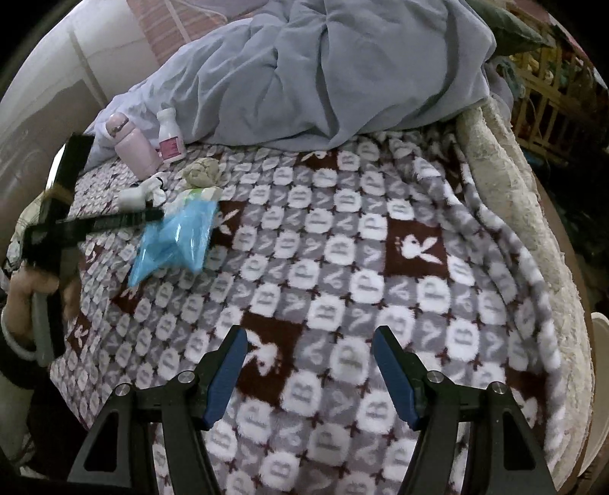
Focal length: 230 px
Operator: If I drew a straight line from the surface at <171, 324> to the surface at <465, 382>, how long would it be? Roughly is fine.
Robot: ~24 centimetres
Operator: Is the surface at <306, 390> more remote from the camera than the surface at <394, 139>? True or false?
Robot: false
Operator: Has the surface at <396, 195> got more than 30 centimetres of space between it and the camera? True or false?
Robot: false
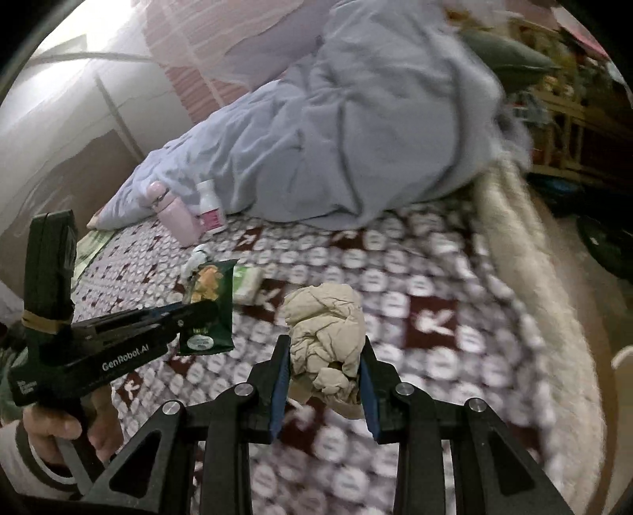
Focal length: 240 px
Operator: If I drew a straight line from the surface at <395, 115> to the surface at <245, 298>, how long would it be? Roughly is fine.
Robot: ~26 centimetres
Operator: Is the surface at <492, 171> more remote from the camera than the surface at <487, 337>? True or false?
Robot: true
Operator: Has the surface at <152, 313> got more than 10 centimetres of space between it and the camera? True or false?
Robot: true
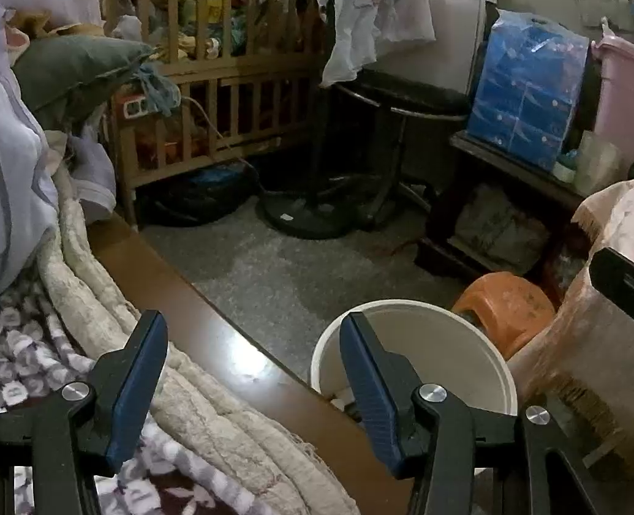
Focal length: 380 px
Operator: If I drew a straight line from the surface at <206, 212> to the surface at <37, 340>, how long would it be? Roughly is fine.
Robot: ~95 centimetres
Operator: Is the surface at <258, 40> more remote from the camera than the surface at <105, 206>? True or false?
Robot: true
Operator: Has the surface at <206, 212> got more than 50 centimetres of space between it and the camera? True or false?
Robot: true
